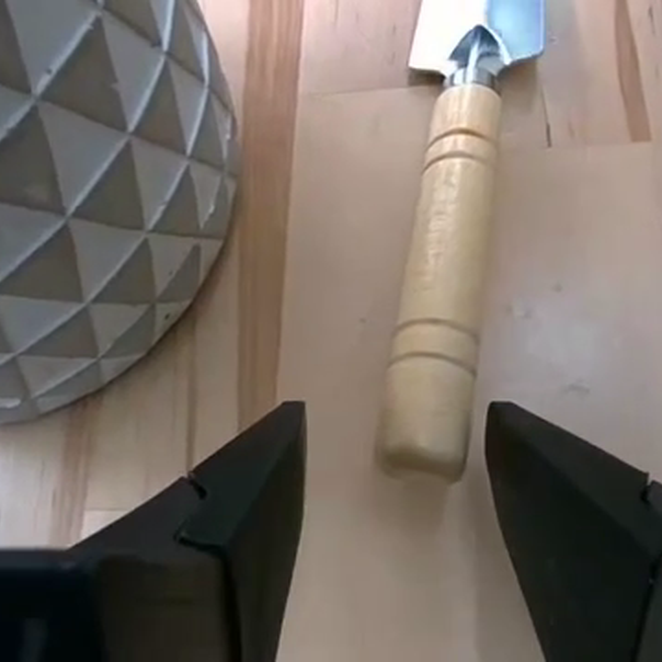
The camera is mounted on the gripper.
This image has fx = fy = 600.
Query: Which way is the small wooden-handled trowel at pixel (477, 35) from the fingertips, left or right, and how far (inches)?
Result: Right by 0.9 in.
Query: Am I supposed to move up or down in my camera frame to point at the small wooden-handled trowel at pixel (477, 35)?
Result: Up.
